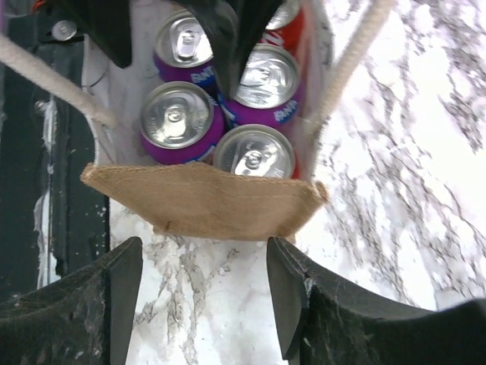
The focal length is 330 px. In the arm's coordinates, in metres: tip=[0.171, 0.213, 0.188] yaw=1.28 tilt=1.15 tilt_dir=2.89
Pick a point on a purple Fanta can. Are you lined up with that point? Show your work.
Purple Fanta can: at (269, 96)
Spot straight below the gripper: (226, 270)
Offset right in the image ≈ 0.039 m
Offset up in the image ≈ 0.112 m
Image right, in the arm's axes = (cos(yaw), sin(yaw)) = (cos(1.28), sin(1.28)) = (0.287, 0.958)
Image up, in the arm's axes = (-sin(yaw), cos(yaw)) = (-0.958, 0.287)
Move = offset right · image right + offset up · image up = 0.039 · (0.287, 0.958) + 0.112 · (-0.958, 0.287) = (-0.096, 0.070) m
Goal = tip + move = (0.171, 0.213) + (-0.096, 0.070) = (0.075, 0.283) m
Distance to move = √((-0.096)² + 0.070²) = 0.119 m
Lined up (within 0.02 m)? 0.119 ≥ 0.02, so no
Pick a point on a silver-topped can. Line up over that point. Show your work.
Silver-topped can: at (253, 150)
Spot straight below the gripper: (226, 270)
Offset right in the image ≈ 0.025 m
Offset up in the image ≈ 0.070 m
Image right, in the arm's axes = (cos(yaw), sin(yaw)) = (cos(1.28), sin(1.28)) = (0.287, 0.958)
Image up, in the arm's axes = (-sin(yaw), cos(yaw)) = (-0.958, 0.287)
Move = offset right · image right + offset up · image up = 0.025 · (0.287, 0.958) + 0.070 · (-0.958, 0.287) = (-0.060, 0.044) m
Goal = tip + move = (0.171, 0.213) + (-0.060, 0.044) = (0.111, 0.257) m
Distance to move = √((-0.060)² + 0.044²) = 0.074 m
Lined up before moving (within 0.02 m)? 0.074 ≥ 0.02, so no
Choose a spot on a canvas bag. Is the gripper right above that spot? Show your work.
Canvas bag: at (195, 200)
Spot straight below the gripper: (226, 270)
Offset right in the image ≈ -0.015 m
Offset up in the image ≈ 0.038 m
Image right, in the arm's axes = (cos(yaw), sin(yaw)) = (cos(1.28), sin(1.28)) = (0.287, 0.958)
Image up, in the arm's axes = (-sin(yaw), cos(yaw)) = (-0.958, 0.287)
Move = offset right · image right + offset up · image up = -0.015 · (0.287, 0.958) + 0.038 · (-0.958, 0.287) = (-0.041, -0.003) m
Goal = tip + move = (0.171, 0.213) + (-0.041, -0.003) = (0.130, 0.210) m
Distance to move = √((-0.041)² + (-0.003)²) = 0.041 m
Lined up (within 0.02 m)? 0.041 ≥ 0.02, so no
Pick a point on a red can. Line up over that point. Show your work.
Red can: at (283, 29)
Spot straight below the gripper: (226, 270)
Offset right in the image ≈ 0.053 m
Offset up in the image ≈ 0.169 m
Image right, in the arm's axes = (cos(yaw), sin(yaw)) = (cos(1.28), sin(1.28)) = (0.287, 0.958)
Image up, in the arm's axes = (-sin(yaw), cos(yaw)) = (-0.958, 0.287)
Move = offset right · image right + offset up · image up = 0.053 · (0.287, 0.958) + 0.169 · (-0.958, 0.287) = (-0.147, 0.099) m
Goal = tip + move = (0.171, 0.213) + (-0.147, 0.099) = (0.024, 0.312) m
Distance to move = √((-0.147)² + 0.099²) = 0.177 m
Lined up before moving (within 0.02 m)? 0.177 ≥ 0.02, so no
